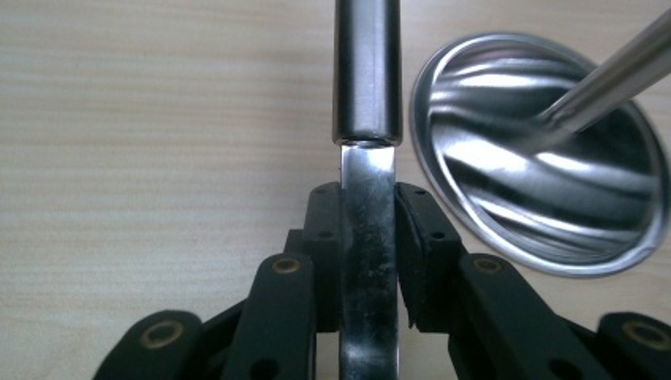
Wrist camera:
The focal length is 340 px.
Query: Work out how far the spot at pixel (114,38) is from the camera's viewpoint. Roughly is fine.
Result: 17 centimeters
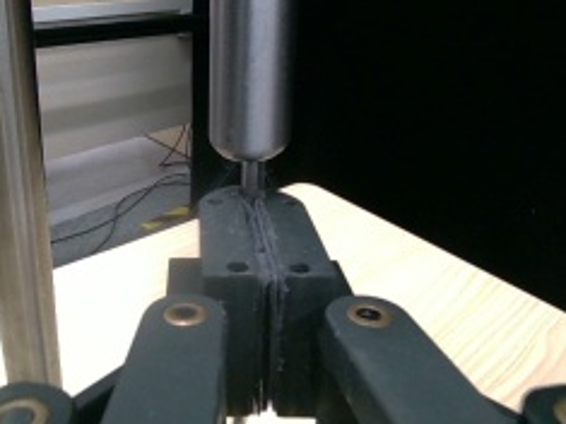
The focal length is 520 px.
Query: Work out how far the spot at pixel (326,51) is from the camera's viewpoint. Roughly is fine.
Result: 138 centimeters
